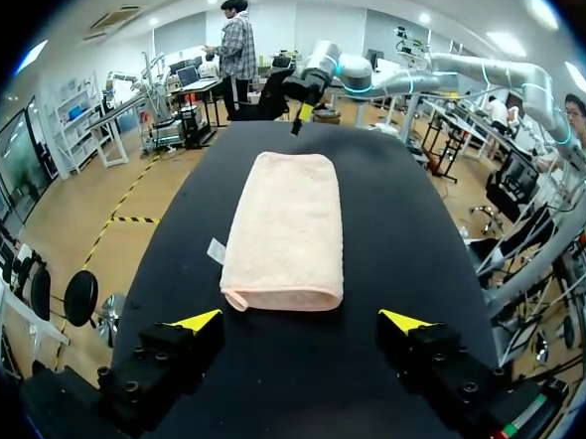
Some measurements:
Could you check which is nearer to the camera, the towel located at (284,231) or the spot at pixel (251,145)?
Answer:
The towel located at (284,231)
What's nearer the camera in this picture, the spot at pixel (296,281) or the spot at pixel (418,266)?
Answer:
The spot at pixel (296,281)
Find the depth of the spot at pixel (405,157).
Answer:
60.9 cm
Need the closer of the spot at pixel (149,305) and the spot at pixel (354,160) to the camera.
Answer:
The spot at pixel (149,305)
What's the camera's distance to the spot at pixel (310,250)?
Answer:
29.3 cm
Estimate, in the real 3D scene, the distance from the spot at pixel (149,305) to the towel located at (284,231).
Answer:
25.2 cm
